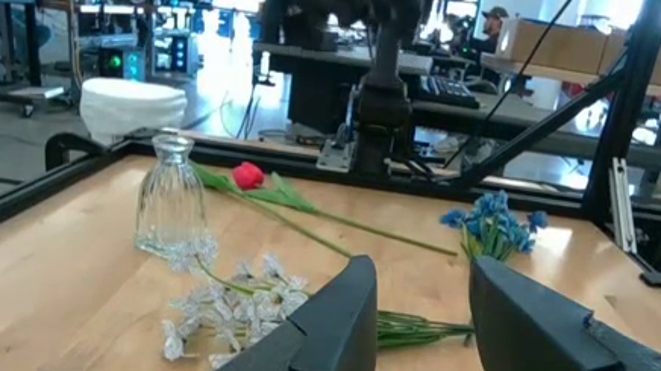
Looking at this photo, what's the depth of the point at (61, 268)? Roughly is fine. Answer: 46 centimetres
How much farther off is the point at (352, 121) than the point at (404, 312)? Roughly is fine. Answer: 32 centimetres
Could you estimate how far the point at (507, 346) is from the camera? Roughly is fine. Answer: 8 centimetres
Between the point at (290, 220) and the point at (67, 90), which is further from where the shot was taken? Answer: the point at (67, 90)
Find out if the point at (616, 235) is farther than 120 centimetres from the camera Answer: no
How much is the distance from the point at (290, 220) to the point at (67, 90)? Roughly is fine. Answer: 458 centimetres
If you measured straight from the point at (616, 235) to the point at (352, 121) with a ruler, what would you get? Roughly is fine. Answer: 44 centimetres
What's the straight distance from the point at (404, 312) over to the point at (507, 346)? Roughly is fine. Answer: 38 centimetres
